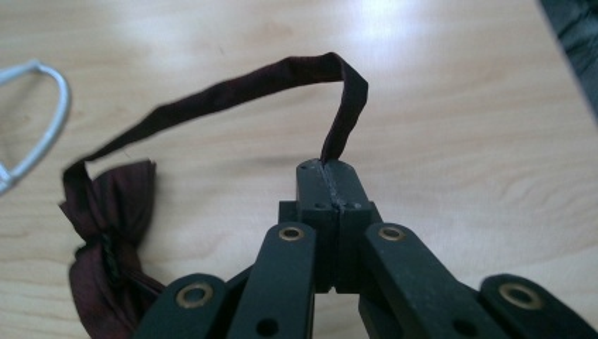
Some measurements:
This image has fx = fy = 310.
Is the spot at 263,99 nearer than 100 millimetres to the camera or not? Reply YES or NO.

NO.

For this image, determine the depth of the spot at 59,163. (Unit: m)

0.217

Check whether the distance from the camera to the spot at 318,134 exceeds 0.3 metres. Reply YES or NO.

NO.

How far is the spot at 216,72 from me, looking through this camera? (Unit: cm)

22.7

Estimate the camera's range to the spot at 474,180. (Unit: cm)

15.6

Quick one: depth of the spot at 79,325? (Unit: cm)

16.1

